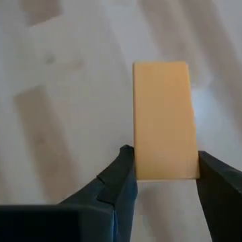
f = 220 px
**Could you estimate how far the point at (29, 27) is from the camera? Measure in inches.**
10.8 inches.

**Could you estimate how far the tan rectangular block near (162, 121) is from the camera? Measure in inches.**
4.0 inches.

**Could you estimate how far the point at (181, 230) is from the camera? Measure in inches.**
8.6 inches.

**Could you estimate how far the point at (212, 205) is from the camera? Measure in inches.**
3.1 inches.

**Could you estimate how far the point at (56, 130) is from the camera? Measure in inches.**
9.8 inches.

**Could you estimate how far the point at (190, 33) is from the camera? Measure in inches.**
9.8 inches.

